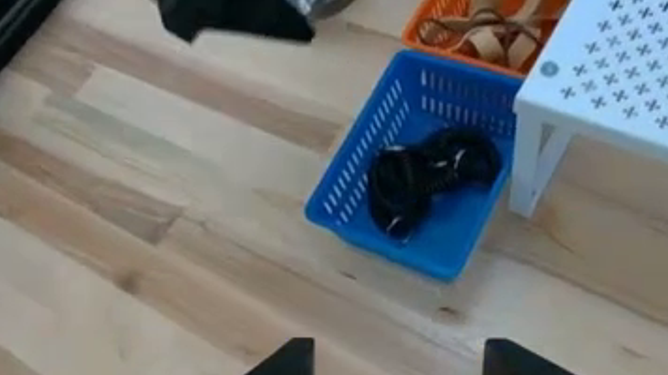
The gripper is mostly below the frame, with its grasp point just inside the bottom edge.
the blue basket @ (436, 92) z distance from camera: 18 in
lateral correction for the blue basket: Right
